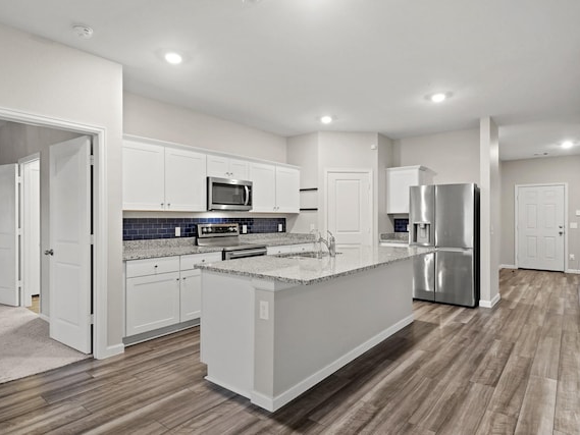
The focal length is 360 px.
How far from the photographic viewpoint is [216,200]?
4.69 metres

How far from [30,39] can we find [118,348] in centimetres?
269

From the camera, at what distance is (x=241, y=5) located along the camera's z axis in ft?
8.09

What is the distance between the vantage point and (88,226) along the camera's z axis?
10.8ft

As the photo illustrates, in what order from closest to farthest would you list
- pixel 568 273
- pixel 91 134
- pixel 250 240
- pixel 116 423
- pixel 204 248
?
pixel 116 423, pixel 91 134, pixel 204 248, pixel 250 240, pixel 568 273

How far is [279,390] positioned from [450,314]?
3.21m

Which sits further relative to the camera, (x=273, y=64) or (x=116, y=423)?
(x=273, y=64)

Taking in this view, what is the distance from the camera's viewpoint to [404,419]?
2267 millimetres

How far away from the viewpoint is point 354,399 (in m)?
2.50

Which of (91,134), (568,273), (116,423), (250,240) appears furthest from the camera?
(568,273)

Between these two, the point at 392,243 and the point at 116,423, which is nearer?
the point at 116,423

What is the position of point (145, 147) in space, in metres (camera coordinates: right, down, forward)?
(-1.58, -0.77, 3.94)

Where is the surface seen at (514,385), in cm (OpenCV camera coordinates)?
(169, 127, 273)

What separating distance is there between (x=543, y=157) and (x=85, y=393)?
9654mm

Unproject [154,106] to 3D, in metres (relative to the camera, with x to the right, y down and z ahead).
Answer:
(-1.65, -1.35, 4.40)

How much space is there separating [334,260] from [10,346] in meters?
3.23

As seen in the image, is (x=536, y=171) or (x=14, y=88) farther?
(x=536, y=171)

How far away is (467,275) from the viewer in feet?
16.7

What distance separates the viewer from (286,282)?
2203 mm

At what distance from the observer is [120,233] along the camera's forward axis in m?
3.39

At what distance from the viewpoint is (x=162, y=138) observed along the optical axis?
448cm

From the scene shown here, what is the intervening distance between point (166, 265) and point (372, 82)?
2921 mm

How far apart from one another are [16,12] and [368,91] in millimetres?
3236
